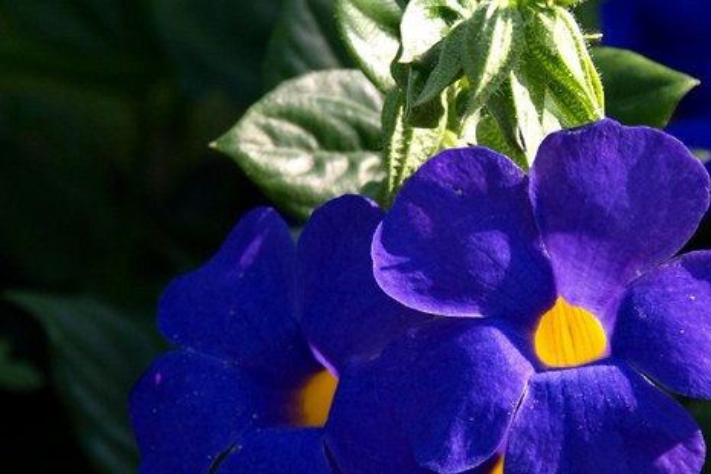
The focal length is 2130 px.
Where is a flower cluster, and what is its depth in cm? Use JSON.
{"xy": [457, 383], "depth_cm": 22.8}
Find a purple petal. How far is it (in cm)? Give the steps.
Location: (613, 207)
Endpoints: (560, 294), (658, 130)
Size in pixels = sqrt((658 - 560)**2 + (294 - 130)**2) = 191 px
Physical size ~ 2.1 cm
Distance = focal length * physical size / size in pixels = 2130 * 2.1 / 191 = 23.4 cm
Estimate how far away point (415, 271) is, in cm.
22.9
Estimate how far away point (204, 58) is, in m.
0.384
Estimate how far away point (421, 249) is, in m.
0.229
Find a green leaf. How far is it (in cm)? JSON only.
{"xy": [104, 392], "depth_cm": 32.4}
